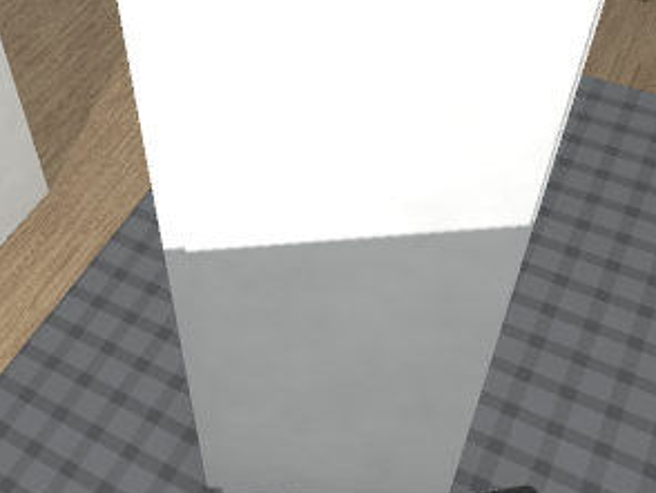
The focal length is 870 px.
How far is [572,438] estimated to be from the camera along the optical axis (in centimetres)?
85.7

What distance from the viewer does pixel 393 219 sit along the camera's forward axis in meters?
0.498

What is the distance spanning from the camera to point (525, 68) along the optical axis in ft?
1.351

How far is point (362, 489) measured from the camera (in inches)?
31.05

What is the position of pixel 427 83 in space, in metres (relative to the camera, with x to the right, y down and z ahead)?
(0.046, -0.077, 0.418)

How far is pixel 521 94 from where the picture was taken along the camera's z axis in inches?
16.73

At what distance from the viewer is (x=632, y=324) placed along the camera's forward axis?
0.935 m

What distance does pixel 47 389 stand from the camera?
2.821ft

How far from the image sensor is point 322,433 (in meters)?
0.707

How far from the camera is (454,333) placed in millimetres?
589

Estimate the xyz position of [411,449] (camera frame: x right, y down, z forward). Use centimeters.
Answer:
(6.4, 16.0, 72.4)
